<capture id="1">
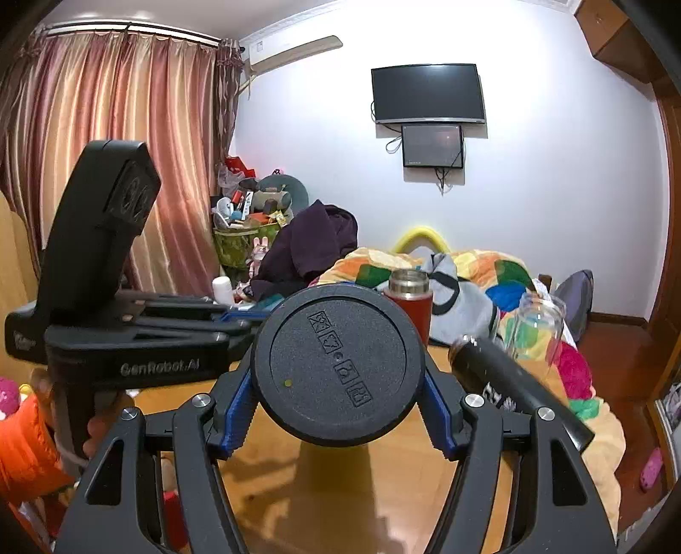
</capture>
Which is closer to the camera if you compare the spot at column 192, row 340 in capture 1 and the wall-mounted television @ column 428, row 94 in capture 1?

the spot at column 192, row 340 in capture 1

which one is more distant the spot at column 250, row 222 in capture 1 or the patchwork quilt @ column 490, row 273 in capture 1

the spot at column 250, row 222 in capture 1

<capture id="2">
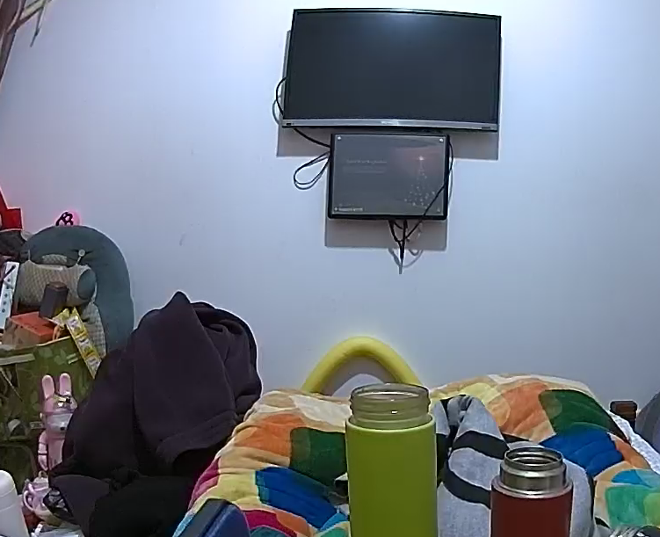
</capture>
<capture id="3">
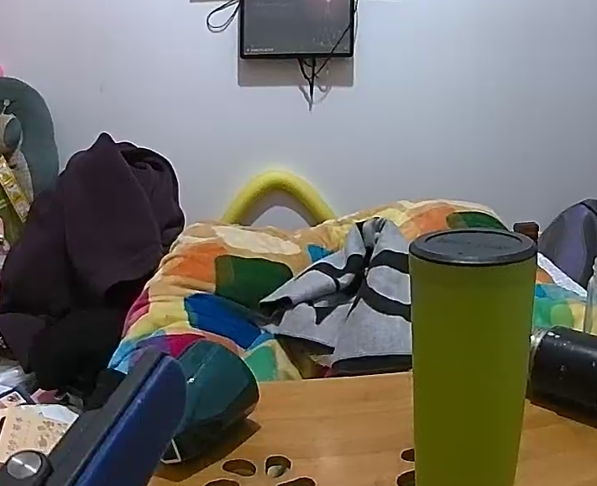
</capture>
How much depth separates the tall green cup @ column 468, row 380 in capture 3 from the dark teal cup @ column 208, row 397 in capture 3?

13 centimeters

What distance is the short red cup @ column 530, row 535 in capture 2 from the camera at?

32 centimeters

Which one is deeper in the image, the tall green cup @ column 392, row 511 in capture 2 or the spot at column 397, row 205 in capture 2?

the spot at column 397, row 205 in capture 2

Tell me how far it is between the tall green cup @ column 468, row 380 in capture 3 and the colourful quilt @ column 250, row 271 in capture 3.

76 centimeters

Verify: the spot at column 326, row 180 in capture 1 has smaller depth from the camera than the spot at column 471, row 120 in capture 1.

no

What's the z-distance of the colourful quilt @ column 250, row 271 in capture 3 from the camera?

98 centimeters

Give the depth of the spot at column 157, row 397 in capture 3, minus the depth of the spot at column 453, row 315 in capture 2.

-177 centimeters

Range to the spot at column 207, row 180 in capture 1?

192 centimeters

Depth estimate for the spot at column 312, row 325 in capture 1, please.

10 centimeters

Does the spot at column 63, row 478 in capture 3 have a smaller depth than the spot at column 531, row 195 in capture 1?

yes

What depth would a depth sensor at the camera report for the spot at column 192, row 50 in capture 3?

178 centimeters

